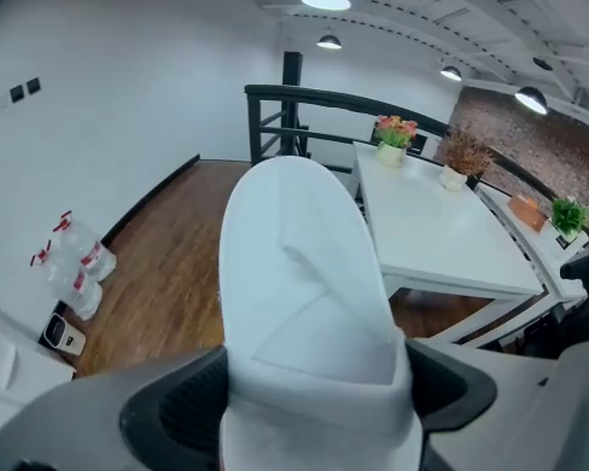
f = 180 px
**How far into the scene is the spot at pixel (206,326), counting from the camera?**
93 centimetres

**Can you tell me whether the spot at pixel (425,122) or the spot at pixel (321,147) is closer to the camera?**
the spot at pixel (425,122)

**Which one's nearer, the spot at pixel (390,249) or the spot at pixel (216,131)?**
the spot at pixel (390,249)

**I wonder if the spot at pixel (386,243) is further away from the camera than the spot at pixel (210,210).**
no

